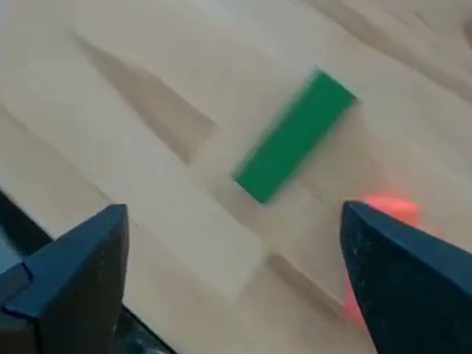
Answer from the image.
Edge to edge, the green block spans 1 inch.
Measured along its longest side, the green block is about 3 inches.
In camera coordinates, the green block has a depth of 9 inches.
